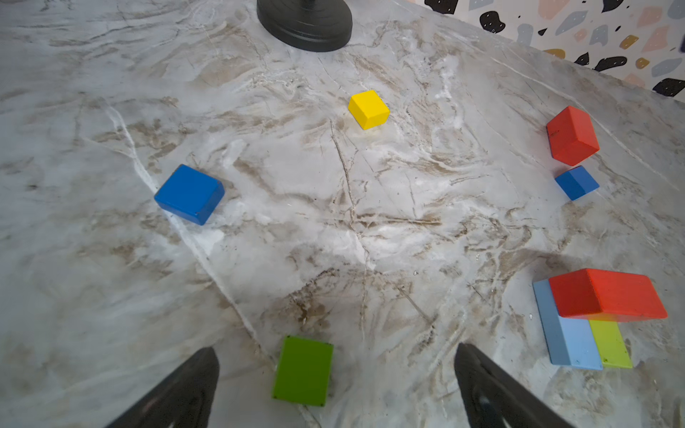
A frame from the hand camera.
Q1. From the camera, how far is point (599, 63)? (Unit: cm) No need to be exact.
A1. approx. 46 cm

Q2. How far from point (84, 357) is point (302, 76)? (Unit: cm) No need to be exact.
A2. approx. 27 cm

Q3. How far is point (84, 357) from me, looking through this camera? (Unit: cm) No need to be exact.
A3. approx. 13 cm

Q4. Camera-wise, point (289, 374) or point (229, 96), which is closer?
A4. point (289, 374)

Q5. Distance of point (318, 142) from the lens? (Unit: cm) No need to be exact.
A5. approx. 22 cm

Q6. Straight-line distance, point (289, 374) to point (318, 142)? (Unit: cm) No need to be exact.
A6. approx. 17 cm

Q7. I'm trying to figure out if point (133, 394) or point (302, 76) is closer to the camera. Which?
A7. point (133, 394)

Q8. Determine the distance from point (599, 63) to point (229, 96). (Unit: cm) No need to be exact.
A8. approx. 67 cm

